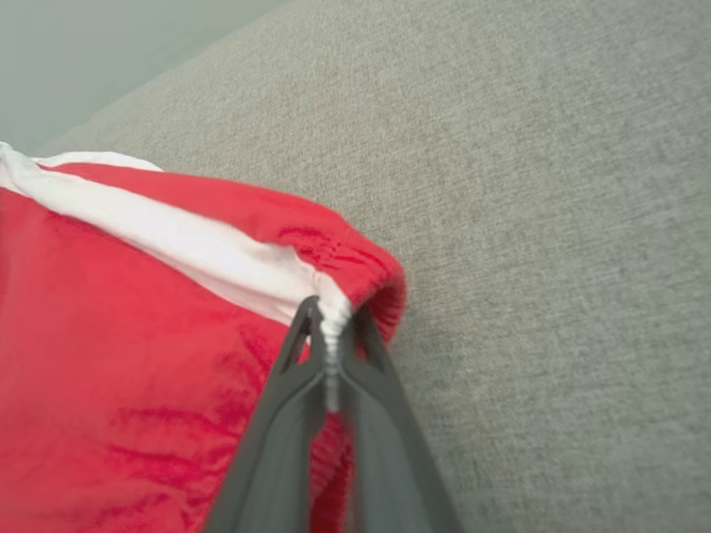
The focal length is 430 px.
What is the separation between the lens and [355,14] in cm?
23.8

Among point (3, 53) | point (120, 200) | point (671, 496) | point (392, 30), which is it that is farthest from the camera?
point (3, 53)

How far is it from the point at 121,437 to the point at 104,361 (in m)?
0.03

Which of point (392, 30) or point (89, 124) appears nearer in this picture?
point (392, 30)

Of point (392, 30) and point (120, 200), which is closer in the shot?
point (120, 200)

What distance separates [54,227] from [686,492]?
26.0 centimetres

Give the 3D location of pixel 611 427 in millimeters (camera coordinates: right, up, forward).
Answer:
(55, -35, 97)

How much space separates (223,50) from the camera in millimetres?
307

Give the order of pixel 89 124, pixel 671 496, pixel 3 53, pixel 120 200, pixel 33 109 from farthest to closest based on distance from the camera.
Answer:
1. pixel 33 109
2. pixel 3 53
3. pixel 89 124
4. pixel 120 200
5. pixel 671 496

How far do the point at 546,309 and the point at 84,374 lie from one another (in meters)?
0.15

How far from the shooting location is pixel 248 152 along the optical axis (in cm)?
20.4

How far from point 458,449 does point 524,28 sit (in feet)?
0.52

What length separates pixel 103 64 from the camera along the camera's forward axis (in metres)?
0.70

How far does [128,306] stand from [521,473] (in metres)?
0.15

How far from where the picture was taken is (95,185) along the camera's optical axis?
202mm

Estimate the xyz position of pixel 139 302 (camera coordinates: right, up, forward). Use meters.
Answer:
(-0.085, -0.014, 0.164)

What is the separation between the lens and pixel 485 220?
13.4 cm

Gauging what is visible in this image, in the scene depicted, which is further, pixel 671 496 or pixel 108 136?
pixel 108 136

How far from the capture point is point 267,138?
204mm

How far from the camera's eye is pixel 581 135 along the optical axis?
5.35 inches

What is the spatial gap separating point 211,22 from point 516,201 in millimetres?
703

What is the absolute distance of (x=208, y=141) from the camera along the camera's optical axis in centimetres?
22.6

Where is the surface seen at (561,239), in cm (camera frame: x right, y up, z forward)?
(5.5, 0.7, 12.2)
